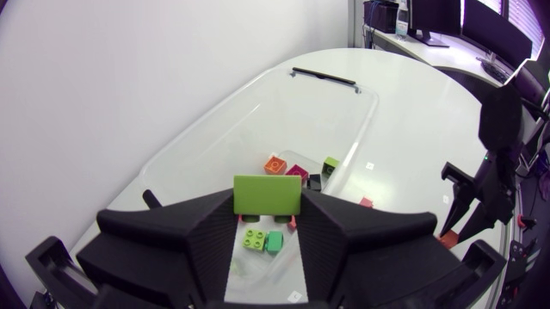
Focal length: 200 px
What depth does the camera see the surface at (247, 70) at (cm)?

63.1

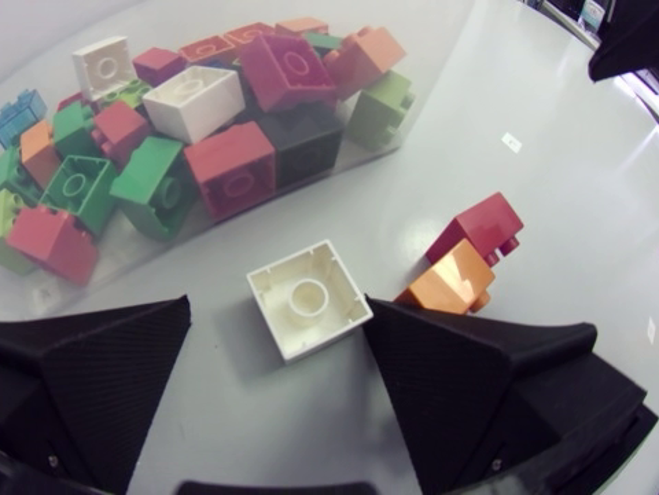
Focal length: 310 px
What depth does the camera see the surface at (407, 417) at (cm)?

7.8

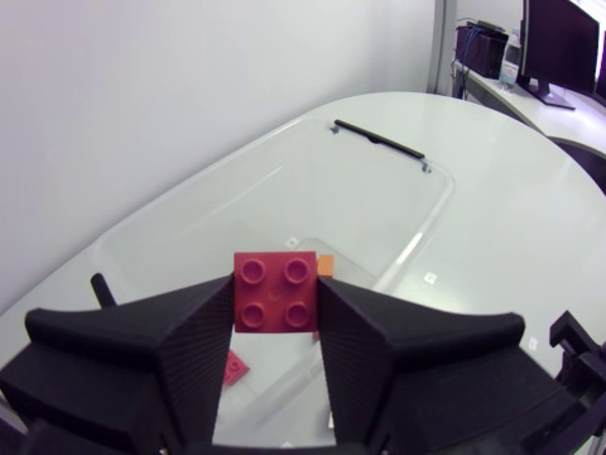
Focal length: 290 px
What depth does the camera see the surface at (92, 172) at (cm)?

38.0

